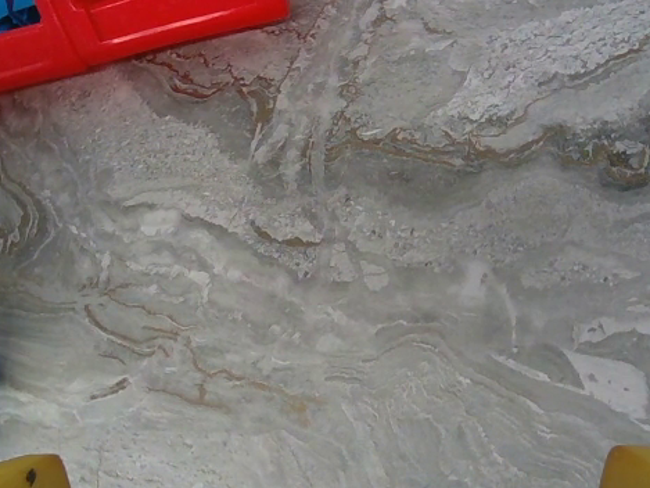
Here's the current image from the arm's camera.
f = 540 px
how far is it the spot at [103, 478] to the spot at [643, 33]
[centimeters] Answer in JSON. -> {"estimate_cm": 34.0}
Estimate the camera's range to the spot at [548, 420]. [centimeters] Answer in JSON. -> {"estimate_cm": 21.9}
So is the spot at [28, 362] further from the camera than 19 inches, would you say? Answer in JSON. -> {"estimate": false}
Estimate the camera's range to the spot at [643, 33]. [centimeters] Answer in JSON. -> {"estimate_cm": 25.8}
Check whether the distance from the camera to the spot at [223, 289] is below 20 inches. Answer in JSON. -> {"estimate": true}
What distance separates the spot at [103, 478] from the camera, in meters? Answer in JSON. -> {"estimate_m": 0.263}
